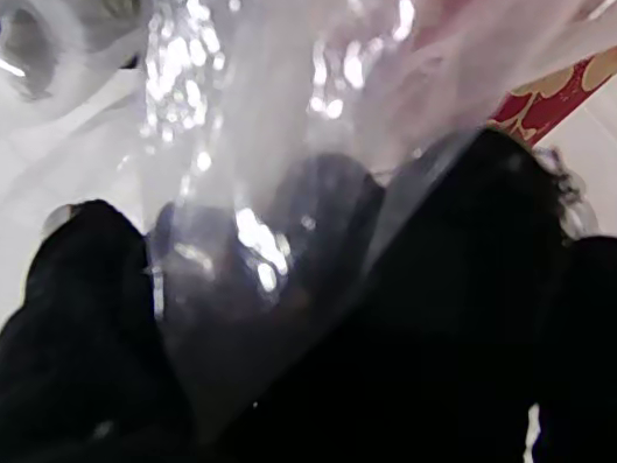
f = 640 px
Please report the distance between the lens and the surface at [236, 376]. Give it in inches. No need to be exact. 4 in, roughly.
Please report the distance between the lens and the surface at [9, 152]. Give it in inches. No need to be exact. 20 in, roughly.
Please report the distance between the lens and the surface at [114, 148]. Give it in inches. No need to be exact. 20 in, roughly.
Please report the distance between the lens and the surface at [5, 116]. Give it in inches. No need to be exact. 20 in, roughly.
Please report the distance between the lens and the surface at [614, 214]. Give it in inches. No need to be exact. 19 in, roughly.
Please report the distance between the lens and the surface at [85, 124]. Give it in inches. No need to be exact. 20 in, roughly.
